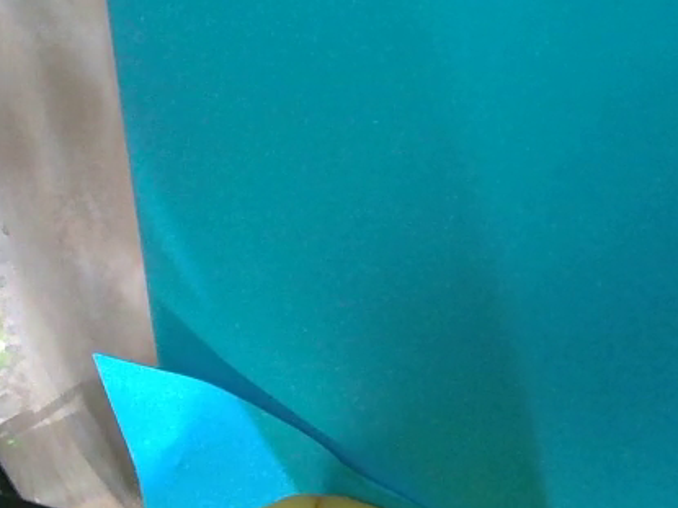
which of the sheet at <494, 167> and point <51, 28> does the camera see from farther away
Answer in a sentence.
Comparing point <51, 28> and the sheet at <494, 167>, the more distant object is point <51, 28>.
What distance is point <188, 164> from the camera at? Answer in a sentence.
Measured from the camera, point <188, 164> is 101mm away.
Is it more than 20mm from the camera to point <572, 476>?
Yes.
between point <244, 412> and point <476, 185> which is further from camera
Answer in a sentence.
Comparing point <476, 185> and point <244, 412>, the more distant object is point <244, 412>.
